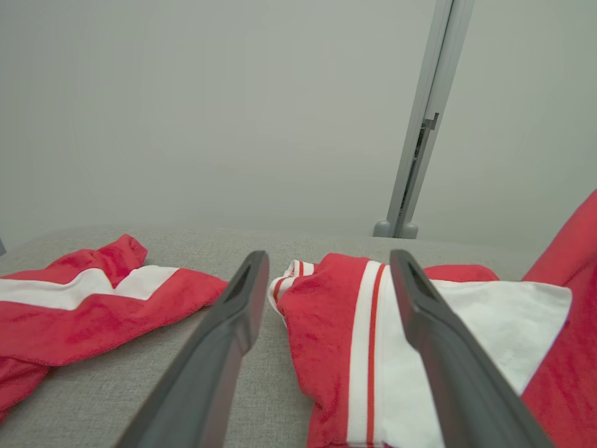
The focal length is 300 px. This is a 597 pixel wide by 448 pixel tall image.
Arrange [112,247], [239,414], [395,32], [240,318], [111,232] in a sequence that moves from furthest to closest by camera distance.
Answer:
[395,32], [111,232], [112,247], [239,414], [240,318]

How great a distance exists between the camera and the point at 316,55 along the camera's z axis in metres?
0.597

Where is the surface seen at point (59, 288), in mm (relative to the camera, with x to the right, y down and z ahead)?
(-171, 46, 234)

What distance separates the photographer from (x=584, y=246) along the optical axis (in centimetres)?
19.8

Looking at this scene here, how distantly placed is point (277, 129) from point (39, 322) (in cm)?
54.1

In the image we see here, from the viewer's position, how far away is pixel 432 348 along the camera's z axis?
67 mm

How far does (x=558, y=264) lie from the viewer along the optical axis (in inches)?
7.77

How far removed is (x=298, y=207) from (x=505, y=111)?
0.509 m

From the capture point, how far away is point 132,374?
206 millimetres

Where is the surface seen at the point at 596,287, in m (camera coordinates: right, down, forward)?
(0.227, 0.048, 0.199)

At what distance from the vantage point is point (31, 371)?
7.32 inches

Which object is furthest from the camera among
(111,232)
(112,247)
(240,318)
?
(111,232)

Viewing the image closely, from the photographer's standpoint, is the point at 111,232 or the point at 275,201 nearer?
the point at 111,232

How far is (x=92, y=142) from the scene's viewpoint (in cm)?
69.0

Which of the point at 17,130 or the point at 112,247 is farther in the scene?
the point at 17,130

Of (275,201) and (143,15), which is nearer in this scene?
(143,15)

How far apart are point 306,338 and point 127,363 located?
12.5 centimetres

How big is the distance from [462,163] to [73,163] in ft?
2.834

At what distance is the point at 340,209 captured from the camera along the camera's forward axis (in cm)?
74.3

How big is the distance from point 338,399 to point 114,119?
712 millimetres

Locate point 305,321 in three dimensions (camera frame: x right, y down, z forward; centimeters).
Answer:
(0.5, 6.0, 18.7)

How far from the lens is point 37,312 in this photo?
8.29 inches
